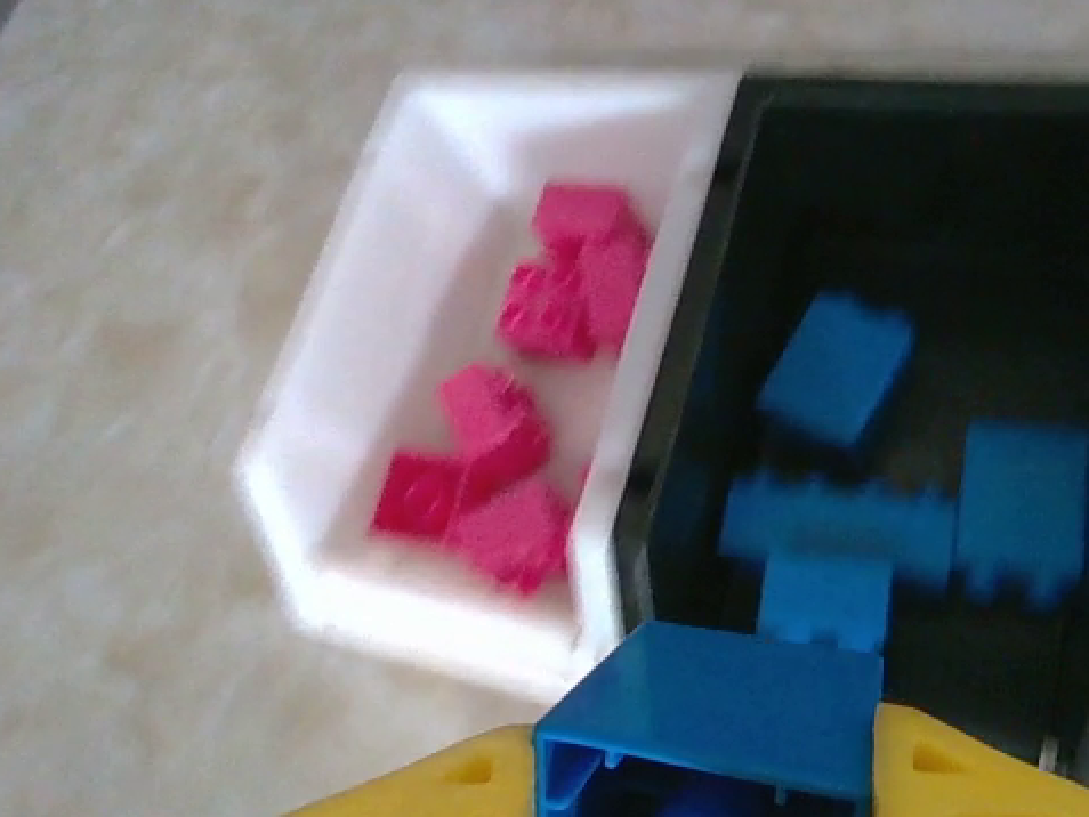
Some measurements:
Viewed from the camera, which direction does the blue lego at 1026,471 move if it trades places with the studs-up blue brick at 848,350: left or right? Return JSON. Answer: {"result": "left"}
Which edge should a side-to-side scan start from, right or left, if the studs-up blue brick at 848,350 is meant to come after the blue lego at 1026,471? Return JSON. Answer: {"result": "right"}
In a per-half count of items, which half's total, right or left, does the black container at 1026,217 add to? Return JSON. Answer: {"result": "right"}
